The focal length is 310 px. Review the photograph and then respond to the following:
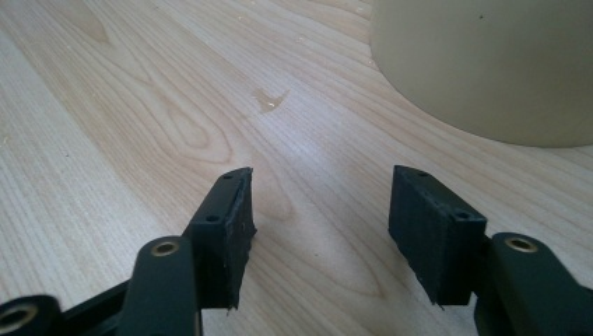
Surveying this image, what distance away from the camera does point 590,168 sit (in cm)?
11.7

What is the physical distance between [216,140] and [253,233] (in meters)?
0.05

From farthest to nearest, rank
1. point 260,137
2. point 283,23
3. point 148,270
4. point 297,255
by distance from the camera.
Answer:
point 283,23 → point 260,137 → point 297,255 → point 148,270

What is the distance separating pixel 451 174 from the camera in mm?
119

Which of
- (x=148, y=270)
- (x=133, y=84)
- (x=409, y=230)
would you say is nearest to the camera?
(x=148, y=270)

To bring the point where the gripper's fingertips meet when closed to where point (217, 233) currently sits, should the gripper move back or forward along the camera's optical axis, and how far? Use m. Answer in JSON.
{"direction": "back", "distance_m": 0.048}

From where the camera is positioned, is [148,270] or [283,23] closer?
[148,270]

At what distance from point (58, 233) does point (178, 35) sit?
120 mm

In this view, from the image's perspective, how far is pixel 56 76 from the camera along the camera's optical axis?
16.1cm

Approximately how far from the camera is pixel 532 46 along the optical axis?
0.09 metres

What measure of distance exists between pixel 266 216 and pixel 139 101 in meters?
0.09

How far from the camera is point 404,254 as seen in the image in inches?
3.44

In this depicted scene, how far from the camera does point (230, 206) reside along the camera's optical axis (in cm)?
7.2

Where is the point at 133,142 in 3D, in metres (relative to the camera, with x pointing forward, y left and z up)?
(0.134, 0.072, 0.011)

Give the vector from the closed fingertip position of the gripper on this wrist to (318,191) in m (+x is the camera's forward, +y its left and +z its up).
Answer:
(0.005, 0.000, -0.002)

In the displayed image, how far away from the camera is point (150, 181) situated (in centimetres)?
12.3

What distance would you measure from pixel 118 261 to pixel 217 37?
12.7 centimetres

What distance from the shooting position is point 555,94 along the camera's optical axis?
4.04 inches

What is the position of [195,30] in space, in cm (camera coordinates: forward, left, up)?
(17.7, 5.9, 8.0)

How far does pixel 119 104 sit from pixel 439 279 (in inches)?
6.02

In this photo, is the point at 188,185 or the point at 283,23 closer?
the point at 188,185

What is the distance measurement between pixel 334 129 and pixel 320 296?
0.07m

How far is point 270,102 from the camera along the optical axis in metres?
0.14

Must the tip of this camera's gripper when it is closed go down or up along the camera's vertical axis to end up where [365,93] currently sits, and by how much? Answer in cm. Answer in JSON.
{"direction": "up", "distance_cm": 4.2}

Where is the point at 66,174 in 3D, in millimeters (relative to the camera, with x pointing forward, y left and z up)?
(127, 96, -3)

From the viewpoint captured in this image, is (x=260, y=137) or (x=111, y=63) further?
(x=111, y=63)

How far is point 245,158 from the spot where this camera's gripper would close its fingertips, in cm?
3.5
